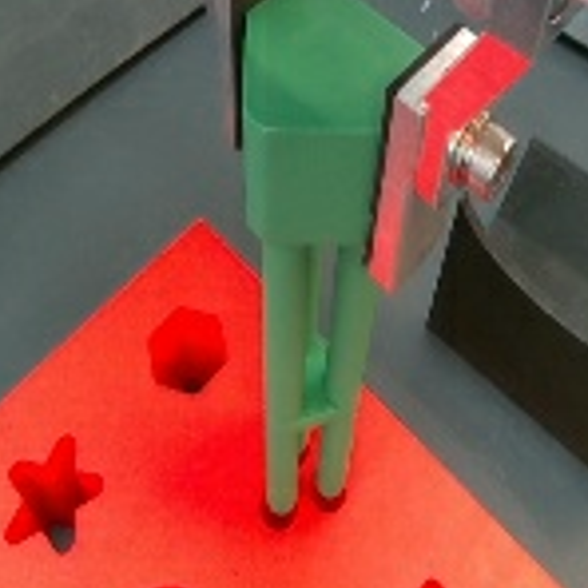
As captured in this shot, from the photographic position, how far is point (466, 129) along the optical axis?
110 millimetres

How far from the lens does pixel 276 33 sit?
0.133 meters

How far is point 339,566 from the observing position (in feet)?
0.749

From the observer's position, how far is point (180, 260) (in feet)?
0.956

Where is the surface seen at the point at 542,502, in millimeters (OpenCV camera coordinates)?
(118, 74, 295)

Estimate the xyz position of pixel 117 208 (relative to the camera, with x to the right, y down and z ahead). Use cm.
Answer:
(-10.6, -3.8, 37.3)

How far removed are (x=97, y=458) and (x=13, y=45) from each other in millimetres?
237

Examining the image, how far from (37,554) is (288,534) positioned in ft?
0.303

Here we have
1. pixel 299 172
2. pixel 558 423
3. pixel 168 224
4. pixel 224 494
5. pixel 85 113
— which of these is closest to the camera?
pixel 299 172

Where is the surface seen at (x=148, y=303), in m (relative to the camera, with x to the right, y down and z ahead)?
(-0.065, 0.003, 0.280)

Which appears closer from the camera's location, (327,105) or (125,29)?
(327,105)

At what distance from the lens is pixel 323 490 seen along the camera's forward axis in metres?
0.227

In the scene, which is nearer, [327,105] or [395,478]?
[327,105]

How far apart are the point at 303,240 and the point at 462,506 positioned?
14.2cm

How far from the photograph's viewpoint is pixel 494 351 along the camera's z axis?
0.312 meters

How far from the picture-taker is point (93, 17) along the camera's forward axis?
1.362 ft

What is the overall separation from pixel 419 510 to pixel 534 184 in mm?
188

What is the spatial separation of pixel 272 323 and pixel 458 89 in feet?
0.249

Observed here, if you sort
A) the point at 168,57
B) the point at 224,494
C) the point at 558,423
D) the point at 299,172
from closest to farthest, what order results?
the point at 299,172
the point at 224,494
the point at 558,423
the point at 168,57

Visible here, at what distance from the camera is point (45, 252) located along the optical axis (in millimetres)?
356

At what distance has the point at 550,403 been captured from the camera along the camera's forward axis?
0.302m

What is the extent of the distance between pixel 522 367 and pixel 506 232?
84 mm
